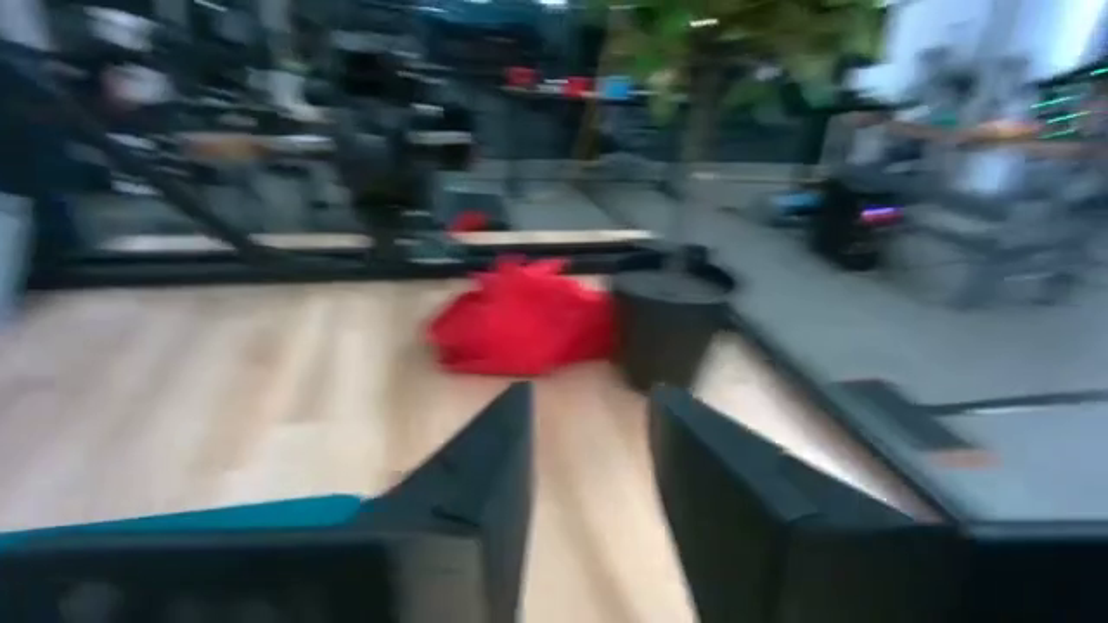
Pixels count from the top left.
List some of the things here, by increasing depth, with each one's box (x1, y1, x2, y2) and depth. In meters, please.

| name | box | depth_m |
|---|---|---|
| teal flat object | [0, 495, 367, 550] | 0.261 |
| green leafy plant | [592, 0, 888, 163] | 0.396 |
| red cloth | [428, 260, 615, 376] | 0.489 |

